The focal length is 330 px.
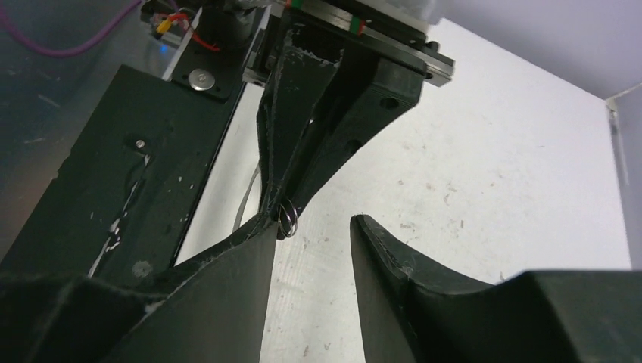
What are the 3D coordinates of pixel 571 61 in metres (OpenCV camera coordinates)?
(0.532, -0.251, 0.681)

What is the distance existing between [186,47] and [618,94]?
2.911 ft

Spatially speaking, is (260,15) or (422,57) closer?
(422,57)

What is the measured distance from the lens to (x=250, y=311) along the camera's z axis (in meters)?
0.095

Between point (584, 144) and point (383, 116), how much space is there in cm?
69.0

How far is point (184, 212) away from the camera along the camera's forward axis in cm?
35.3

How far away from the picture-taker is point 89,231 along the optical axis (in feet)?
1.037

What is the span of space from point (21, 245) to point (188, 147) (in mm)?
175

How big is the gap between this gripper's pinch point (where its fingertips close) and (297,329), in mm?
246

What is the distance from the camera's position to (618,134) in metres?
0.681

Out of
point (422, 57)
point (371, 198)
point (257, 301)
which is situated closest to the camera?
point (257, 301)

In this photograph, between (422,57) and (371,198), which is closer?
(422,57)

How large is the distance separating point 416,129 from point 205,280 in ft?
1.539

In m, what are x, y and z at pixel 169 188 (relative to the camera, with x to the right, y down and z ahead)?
(-0.162, 0.008, 0.355)

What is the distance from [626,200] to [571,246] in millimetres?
202

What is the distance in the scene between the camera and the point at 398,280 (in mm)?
73

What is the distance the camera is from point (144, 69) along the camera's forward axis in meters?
0.389

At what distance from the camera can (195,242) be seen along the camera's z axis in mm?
347

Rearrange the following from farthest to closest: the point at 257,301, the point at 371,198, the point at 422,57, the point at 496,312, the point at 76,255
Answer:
the point at 371,198 > the point at 76,255 > the point at 422,57 > the point at 257,301 > the point at 496,312

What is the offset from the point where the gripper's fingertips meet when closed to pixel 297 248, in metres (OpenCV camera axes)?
(-0.022, 0.060, 0.230)

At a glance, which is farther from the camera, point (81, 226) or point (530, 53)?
point (530, 53)

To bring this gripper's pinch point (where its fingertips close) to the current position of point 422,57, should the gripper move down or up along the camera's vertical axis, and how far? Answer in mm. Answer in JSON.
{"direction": "up", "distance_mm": 69}

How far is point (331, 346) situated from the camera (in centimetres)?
35.6

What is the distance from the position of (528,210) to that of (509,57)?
31.9cm

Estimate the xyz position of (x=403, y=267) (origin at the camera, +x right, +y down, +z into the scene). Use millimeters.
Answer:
(22, 22, 84)

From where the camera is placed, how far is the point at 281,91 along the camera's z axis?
135 millimetres

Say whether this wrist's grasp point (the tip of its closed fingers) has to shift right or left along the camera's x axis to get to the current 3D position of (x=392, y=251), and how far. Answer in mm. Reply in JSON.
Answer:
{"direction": "right", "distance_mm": 25}
